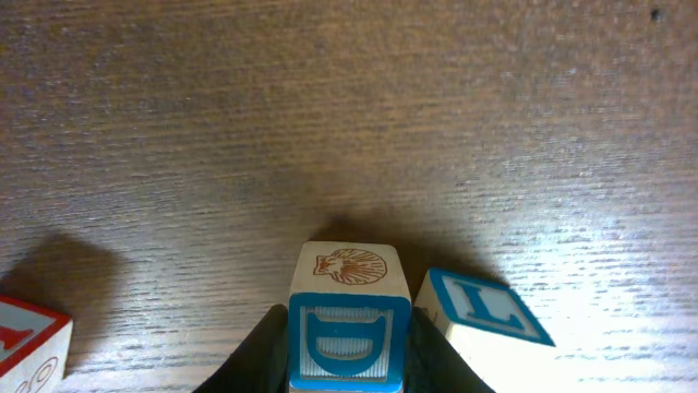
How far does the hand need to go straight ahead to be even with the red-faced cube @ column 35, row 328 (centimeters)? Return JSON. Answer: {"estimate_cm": 1.3}
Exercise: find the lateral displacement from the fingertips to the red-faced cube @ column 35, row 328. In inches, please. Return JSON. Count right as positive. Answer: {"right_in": -4.0}
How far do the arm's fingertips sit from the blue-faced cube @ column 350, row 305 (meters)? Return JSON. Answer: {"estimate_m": 0.014}
